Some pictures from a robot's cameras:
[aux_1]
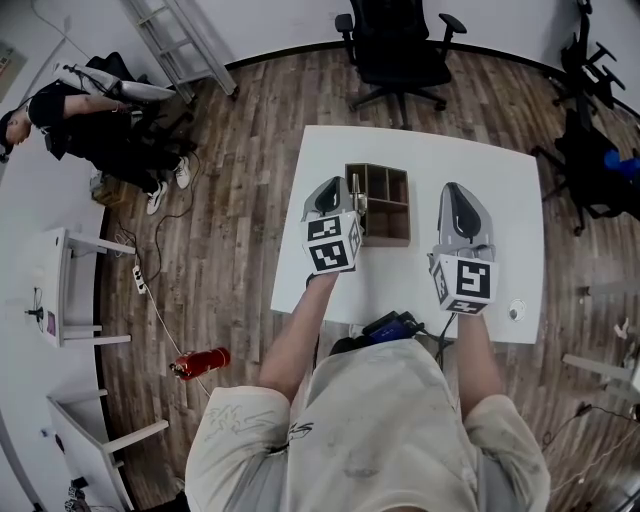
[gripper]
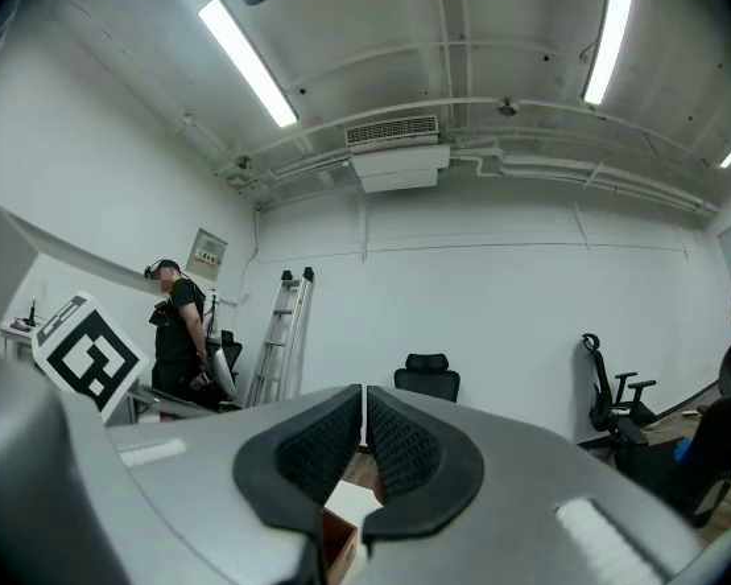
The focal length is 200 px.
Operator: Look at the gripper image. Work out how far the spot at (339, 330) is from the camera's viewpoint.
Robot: 7.28 m from the camera.
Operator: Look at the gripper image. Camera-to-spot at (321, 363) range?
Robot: Depth: 7.11 m.
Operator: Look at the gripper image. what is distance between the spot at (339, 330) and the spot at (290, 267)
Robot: Estimated: 3.89 m.
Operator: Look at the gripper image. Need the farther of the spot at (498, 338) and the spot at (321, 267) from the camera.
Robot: Looks like the spot at (321, 267).
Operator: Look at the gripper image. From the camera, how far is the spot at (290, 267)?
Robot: Looks like 8.82 m.
